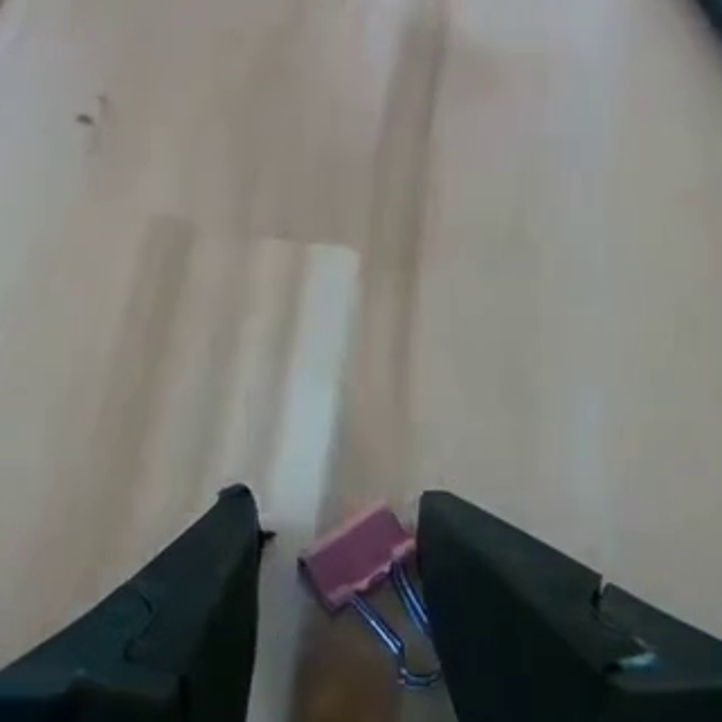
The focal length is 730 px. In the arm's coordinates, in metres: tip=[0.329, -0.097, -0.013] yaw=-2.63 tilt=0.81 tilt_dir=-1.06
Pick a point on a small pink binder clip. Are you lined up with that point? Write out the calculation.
Small pink binder clip: pixel (356, 556)
Where the gripper would land if lowered vertically: (350, 529)
Error right in the image ≈ 0.000 m
Error up in the image ≈ -0.004 m
Image right, in the arm's axes = (cos(yaw), sin(yaw)) = (cos(-2.63), sin(-2.63)) = (-0.872, -0.490)
Image up, in the arm's axes = (-sin(yaw), cos(yaw)) = (0.490, -0.872)
Move = error right · image right + error up · image up = 0.000 · (-0.872, -0.490) + (-0.004) · (0.490, -0.872) = (-0.002, 0.003) m
Goal = tip + move = (0.329, -0.097) + (-0.002, 0.003) = (0.327, -0.094) m
Length of the move = √((-0.002)² + 0.003²) = 0.004 m
Lined up (within 0.02 m)? 0.004 < 0.02, so yes
